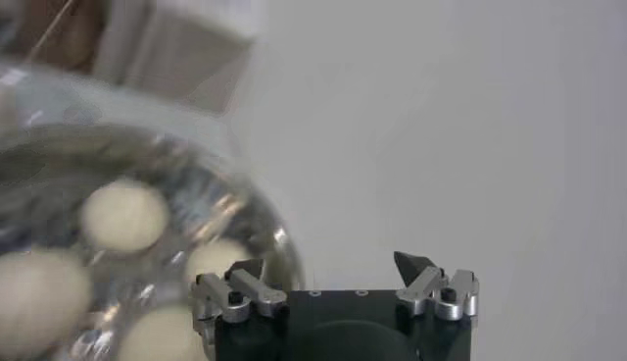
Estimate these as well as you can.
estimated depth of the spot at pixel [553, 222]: 12.6 inches
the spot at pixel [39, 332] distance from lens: 9.0 inches
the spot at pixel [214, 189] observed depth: 15.6 inches
